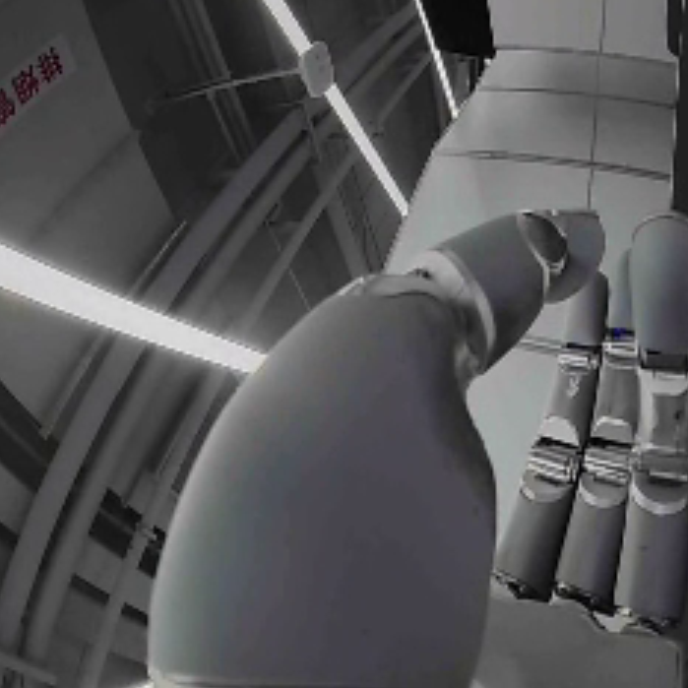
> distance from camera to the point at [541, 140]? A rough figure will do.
189 cm.
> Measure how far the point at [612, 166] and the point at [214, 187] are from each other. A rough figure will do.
236 cm.
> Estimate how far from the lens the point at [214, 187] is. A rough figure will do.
255 cm.
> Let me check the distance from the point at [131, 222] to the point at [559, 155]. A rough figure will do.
229 cm.
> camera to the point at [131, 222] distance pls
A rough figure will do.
208 cm.
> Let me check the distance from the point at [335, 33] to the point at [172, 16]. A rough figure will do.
163 cm.
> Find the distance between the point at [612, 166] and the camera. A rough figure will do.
165 cm.
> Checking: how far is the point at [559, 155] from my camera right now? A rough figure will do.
180 cm.
